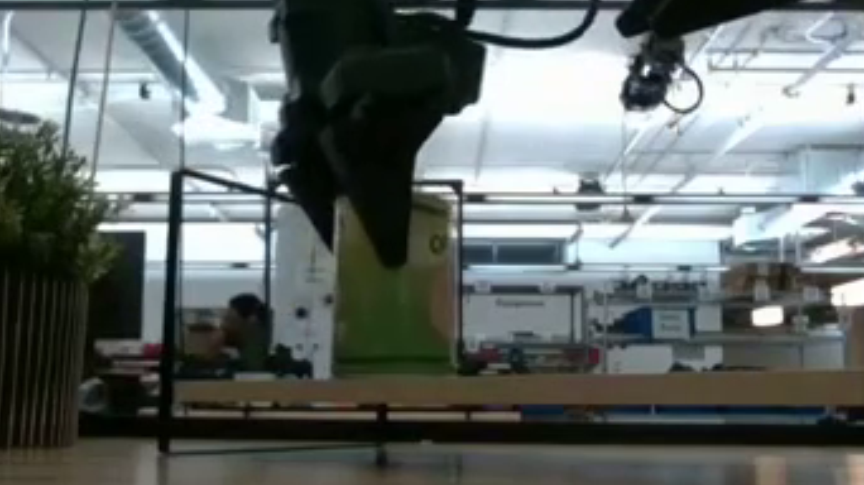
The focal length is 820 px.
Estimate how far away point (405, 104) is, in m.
0.39
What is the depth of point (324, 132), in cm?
39.4
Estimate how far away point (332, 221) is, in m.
0.50
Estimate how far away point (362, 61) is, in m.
0.36
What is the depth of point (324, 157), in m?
0.51
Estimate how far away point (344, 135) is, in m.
0.39
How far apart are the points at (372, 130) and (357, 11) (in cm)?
8.1
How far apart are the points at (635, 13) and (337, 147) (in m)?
0.17
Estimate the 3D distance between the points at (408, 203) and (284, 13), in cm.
12.1
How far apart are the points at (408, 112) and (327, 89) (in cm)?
4.2
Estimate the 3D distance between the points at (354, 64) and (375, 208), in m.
0.07
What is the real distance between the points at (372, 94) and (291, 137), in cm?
14.5
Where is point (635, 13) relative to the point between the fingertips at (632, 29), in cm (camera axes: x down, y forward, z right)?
-1.9, 3.3, 1.0
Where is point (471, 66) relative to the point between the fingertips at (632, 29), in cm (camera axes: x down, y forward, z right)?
-0.5, 7.4, -7.1
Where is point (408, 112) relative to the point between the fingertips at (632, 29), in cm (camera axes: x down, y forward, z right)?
3.7, 0.8, -10.5
